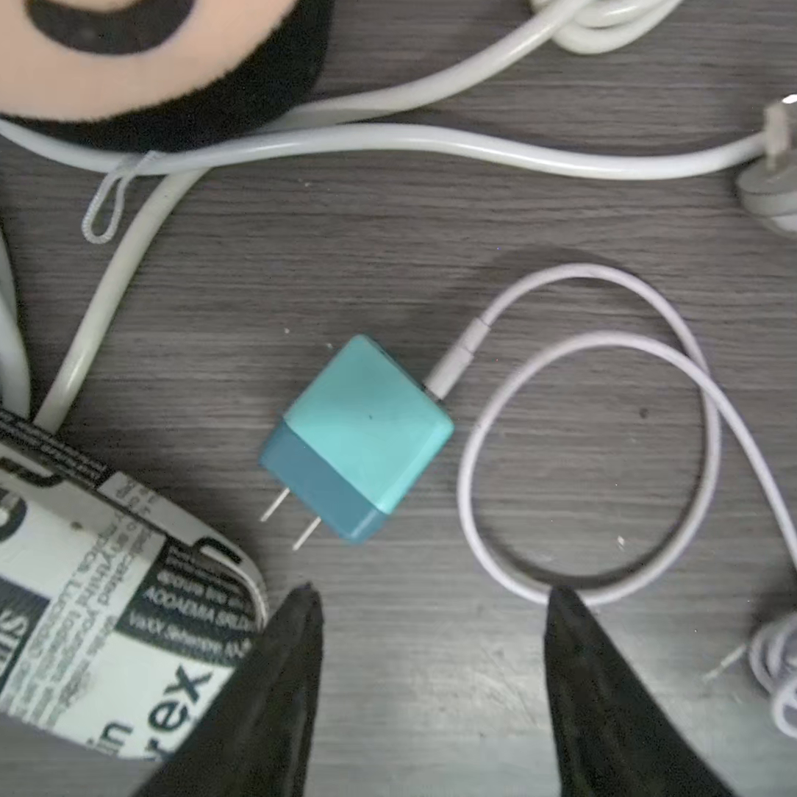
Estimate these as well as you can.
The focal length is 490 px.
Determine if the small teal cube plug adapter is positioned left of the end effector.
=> yes
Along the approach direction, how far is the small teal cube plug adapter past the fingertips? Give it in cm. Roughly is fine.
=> 5 centimetres
